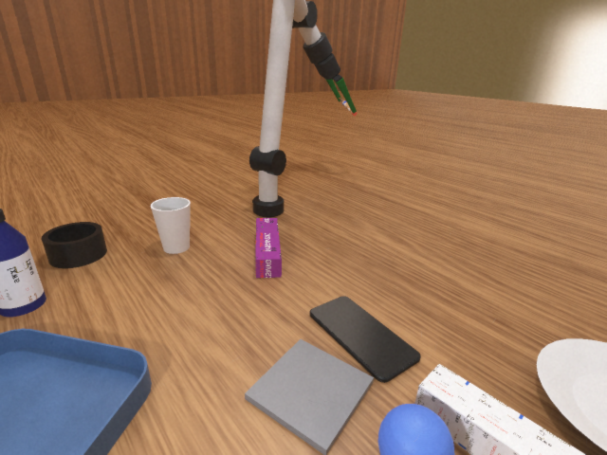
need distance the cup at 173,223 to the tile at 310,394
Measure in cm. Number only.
40.7
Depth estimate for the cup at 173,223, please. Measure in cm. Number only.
65.3
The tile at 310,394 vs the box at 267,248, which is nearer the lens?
tile
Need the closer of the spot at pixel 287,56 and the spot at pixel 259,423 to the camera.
spot at pixel 259,423
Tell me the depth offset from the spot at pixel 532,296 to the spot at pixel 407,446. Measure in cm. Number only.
-30.1
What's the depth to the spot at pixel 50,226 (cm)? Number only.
77.9
